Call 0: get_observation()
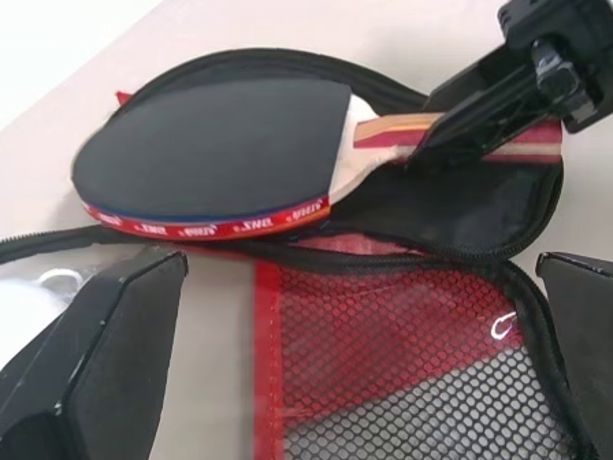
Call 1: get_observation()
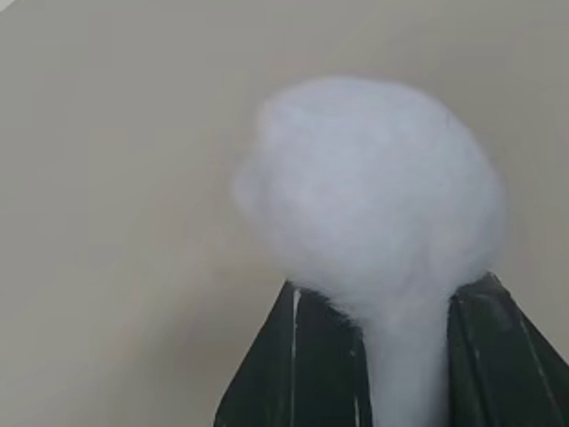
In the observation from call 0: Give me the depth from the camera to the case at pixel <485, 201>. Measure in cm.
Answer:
25.0cm
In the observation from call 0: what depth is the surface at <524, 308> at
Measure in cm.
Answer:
21.7cm
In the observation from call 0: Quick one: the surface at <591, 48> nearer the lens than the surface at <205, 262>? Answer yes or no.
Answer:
yes
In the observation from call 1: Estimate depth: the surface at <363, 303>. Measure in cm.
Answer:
7.7cm
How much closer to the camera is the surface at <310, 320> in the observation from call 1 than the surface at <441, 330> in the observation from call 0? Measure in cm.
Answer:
14.5cm
